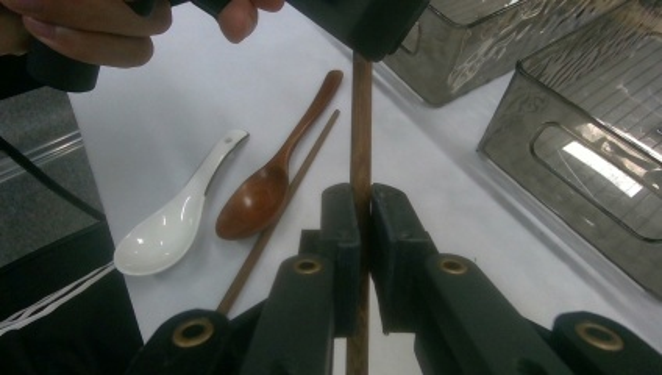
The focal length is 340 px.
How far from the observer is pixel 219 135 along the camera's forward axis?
10.91 inches

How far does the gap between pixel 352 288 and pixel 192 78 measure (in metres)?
0.302

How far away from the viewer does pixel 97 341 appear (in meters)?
0.245

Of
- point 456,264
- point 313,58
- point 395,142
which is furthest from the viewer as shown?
point 313,58

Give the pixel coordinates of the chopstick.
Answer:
(361, 125)

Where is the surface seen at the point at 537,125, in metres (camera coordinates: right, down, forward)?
(0.126, -0.038, 0.204)

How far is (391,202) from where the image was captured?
8.7 cm

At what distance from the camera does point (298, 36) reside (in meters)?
0.342

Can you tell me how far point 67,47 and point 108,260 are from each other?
0.253 m

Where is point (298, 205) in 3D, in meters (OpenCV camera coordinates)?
(-0.022, 0.012, 0.241)

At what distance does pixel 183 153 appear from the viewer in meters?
0.268

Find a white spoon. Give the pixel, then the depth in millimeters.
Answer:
(169,230), 221 millimeters

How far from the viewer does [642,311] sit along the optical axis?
0.197 metres

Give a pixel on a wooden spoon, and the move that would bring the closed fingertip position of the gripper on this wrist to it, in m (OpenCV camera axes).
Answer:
(256, 199), offset (-0.058, 0.001, 0.115)

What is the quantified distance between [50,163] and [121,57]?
1218mm

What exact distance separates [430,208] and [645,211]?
113 millimetres

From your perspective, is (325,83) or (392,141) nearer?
(392,141)

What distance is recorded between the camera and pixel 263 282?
0.212m

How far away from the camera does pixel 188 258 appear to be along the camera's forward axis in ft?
0.729

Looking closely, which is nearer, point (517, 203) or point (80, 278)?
point (517, 203)
